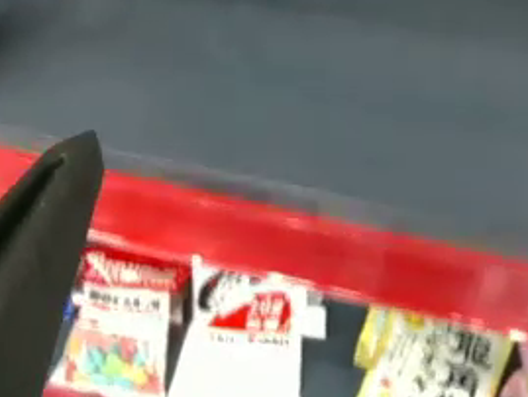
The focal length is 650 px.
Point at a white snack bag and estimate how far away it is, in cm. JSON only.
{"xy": [240, 366], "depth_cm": 67.2}
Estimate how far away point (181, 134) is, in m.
0.33
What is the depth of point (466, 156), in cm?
32.7
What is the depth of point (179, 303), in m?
0.71
